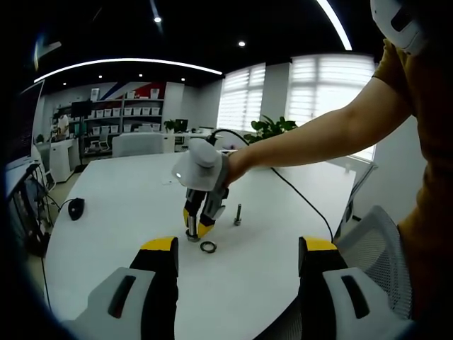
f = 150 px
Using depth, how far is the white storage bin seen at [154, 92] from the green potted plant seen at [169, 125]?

around 91.9 inches

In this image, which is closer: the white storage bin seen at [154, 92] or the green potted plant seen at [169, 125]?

the green potted plant

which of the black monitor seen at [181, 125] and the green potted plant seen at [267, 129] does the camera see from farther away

the black monitor

